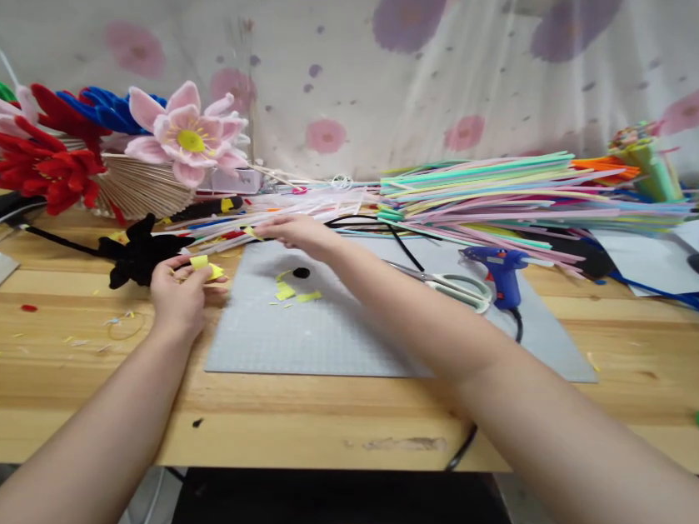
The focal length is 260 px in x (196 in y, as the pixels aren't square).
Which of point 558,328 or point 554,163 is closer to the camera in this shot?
point 558,328

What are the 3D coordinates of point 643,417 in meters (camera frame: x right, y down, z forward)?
(0.306, 0.218, 0.317)

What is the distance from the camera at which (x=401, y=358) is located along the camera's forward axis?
0.311 metres

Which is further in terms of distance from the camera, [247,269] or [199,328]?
[247,269]

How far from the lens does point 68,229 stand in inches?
15.92

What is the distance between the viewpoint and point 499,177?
49.0cm

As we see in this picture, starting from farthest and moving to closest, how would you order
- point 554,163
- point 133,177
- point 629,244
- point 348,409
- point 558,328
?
point 629,244 → point 554,163 → point 558,328 → point 133,177 → point 348,409

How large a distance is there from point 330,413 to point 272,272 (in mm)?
238

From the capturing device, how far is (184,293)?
10.12 inches

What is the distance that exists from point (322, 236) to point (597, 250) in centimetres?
51.1

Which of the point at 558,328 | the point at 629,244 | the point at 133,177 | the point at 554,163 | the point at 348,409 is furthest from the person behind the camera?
the point at 629,244

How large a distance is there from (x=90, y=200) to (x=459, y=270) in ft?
1.747

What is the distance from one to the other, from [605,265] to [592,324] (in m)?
0.166

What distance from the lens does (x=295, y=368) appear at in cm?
28.7

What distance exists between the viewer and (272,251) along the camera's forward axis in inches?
16.42

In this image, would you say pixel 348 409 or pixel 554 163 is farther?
pixel 554 163

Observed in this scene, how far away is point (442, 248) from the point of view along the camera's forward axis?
1.610 feet

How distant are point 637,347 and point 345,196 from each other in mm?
526

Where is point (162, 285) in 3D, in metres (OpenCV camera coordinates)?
(-0.203, 0.034, 0.262)

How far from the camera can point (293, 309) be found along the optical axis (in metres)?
0.338

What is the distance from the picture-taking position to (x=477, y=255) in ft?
1.387

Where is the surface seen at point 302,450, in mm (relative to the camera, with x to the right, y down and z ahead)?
(-44, 230, 234)

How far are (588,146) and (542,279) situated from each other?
0.377m
